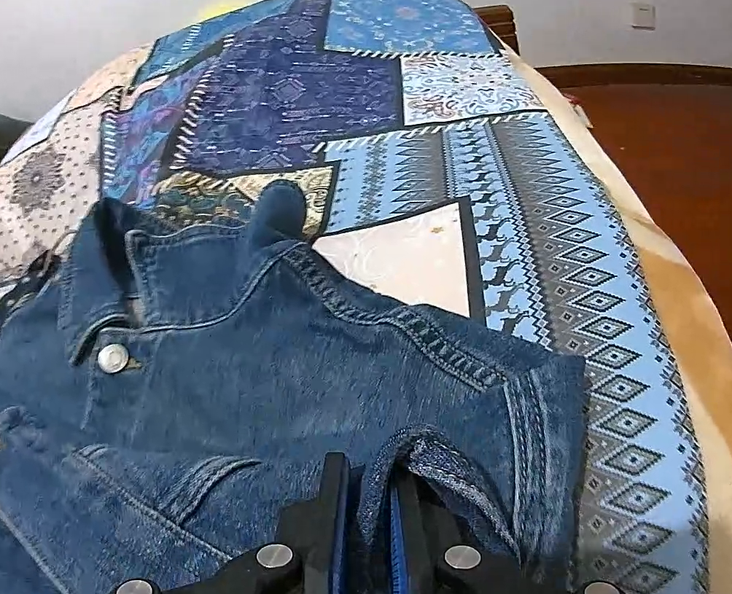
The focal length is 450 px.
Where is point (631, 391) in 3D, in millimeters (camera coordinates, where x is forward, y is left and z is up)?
(150, -103, -33)

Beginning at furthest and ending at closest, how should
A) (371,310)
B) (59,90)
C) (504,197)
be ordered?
(59,90)
(504,197)
(371,310)

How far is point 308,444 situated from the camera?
0.550ft

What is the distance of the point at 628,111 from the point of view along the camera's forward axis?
1.098 meters

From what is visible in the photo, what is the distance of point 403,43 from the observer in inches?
17.98

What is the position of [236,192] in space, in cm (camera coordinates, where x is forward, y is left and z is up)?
(35.3, 10.5, 8.7)

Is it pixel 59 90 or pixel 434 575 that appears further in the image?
pixel 59 90

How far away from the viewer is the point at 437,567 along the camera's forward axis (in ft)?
0.228

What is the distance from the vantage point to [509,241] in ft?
0.712

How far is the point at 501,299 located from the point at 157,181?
1.038 ft

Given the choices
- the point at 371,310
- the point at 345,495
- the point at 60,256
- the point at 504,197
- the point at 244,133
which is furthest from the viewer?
the point at 60,256

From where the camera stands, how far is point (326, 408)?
0.178 meters

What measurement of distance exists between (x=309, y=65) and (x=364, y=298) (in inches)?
13.34

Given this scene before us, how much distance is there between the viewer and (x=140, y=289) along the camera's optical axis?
0.252 metres

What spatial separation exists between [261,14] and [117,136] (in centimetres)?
24.7

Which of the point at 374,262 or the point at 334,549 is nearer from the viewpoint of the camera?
the point at 334,549

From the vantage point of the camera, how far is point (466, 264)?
0.708 feet

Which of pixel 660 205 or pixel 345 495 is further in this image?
pixel 660 205

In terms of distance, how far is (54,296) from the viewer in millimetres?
267

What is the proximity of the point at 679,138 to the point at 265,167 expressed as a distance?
1.185 meters

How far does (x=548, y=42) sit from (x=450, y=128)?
3.801 ft

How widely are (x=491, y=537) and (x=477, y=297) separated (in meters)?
0.116

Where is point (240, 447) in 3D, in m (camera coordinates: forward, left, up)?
(0.180, 0.054, -0.063)
